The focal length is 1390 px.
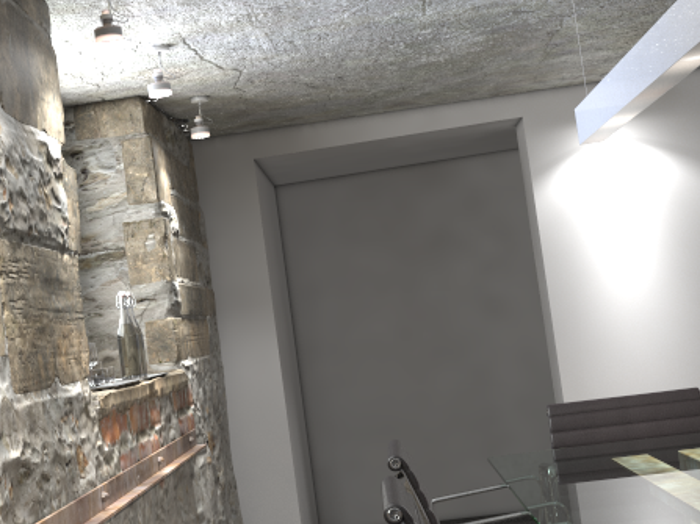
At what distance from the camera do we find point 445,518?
795 cm

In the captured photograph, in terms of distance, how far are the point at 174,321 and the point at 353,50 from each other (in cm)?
124

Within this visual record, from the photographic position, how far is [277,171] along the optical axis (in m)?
7.34

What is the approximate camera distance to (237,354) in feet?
21.8

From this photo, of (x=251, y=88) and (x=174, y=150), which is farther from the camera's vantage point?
(x=174, y=150)

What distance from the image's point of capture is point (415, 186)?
26.3 feet

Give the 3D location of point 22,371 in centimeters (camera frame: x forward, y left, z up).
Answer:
(293, 70, -24)

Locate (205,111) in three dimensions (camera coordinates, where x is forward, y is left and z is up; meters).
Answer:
(5.95, 0.62, 0.65)

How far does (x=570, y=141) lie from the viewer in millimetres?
6654

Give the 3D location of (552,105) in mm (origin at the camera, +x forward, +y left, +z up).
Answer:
(6662, -949, 742)

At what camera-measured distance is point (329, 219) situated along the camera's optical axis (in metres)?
8.03

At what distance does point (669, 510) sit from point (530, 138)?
3.90m

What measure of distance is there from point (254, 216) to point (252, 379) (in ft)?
2.56

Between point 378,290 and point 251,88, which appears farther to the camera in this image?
point 378,290

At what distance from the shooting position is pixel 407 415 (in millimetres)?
7977

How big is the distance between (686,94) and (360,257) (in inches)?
85.5

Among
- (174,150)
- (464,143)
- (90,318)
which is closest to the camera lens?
(90,318)

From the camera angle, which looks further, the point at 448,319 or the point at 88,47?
the point at 448,319

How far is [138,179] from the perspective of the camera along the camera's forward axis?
208 inches

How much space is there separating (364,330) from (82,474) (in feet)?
15.5

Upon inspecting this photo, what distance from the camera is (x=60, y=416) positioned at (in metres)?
3.21

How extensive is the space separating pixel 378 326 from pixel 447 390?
0.53 m

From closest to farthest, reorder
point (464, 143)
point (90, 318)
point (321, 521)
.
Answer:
1. point (90, 318)
2. point (464, 143)
3. point (321, 521)
